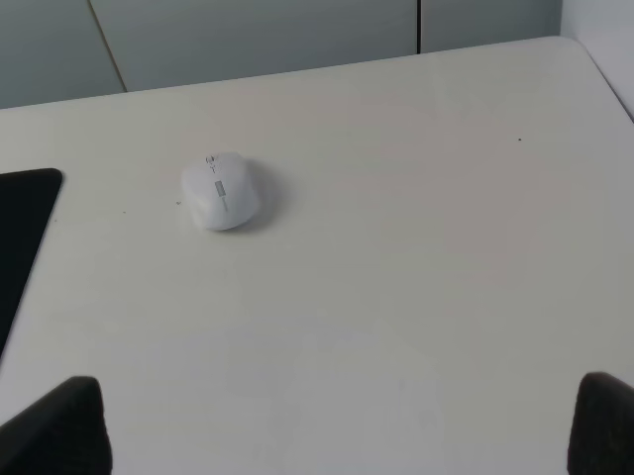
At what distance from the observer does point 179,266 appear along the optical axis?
491 millimetres

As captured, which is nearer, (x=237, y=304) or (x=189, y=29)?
(x=237, y=304)

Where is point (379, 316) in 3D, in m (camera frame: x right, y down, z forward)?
(0.048, 0.055, 0.436)

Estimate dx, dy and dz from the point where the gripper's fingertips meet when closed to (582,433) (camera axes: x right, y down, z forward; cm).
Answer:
(4.5, 0.5, -0.7)

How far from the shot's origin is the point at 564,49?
62.6 cm

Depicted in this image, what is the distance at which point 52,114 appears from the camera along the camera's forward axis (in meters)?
0.66

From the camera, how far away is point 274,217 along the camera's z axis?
0.52 meters

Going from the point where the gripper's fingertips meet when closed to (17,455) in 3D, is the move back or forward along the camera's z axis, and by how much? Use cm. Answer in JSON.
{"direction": "back", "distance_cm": 3.1}

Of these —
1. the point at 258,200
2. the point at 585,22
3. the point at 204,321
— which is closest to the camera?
the point at 204,321

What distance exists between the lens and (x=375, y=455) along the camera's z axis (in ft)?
1.22

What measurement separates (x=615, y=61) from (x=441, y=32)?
9.32 inches

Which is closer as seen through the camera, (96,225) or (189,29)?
(96,225)

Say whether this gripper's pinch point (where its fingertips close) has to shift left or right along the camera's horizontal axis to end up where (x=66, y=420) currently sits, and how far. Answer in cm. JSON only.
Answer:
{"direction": "left", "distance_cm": 4.7}

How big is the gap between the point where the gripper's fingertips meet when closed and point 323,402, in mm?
288

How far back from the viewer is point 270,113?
613mm

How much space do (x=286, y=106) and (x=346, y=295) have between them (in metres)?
0.25

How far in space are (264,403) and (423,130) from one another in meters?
0.30

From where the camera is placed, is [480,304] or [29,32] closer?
[480,304]

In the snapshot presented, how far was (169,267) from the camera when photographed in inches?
19.36

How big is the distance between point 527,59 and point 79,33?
537 millimetres

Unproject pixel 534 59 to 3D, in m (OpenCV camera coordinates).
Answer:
(0.226, -0.187, 0.620)

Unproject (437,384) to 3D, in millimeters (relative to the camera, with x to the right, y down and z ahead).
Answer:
(81, 94, 396)

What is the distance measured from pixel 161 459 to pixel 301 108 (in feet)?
1.21

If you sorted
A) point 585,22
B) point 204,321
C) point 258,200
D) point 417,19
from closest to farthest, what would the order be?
1. point 204,321
2. point 258,200
3. point 585,22
4. point 417,19

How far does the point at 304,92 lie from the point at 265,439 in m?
0.38

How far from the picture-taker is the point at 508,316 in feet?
1.39

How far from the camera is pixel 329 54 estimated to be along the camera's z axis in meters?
0.78
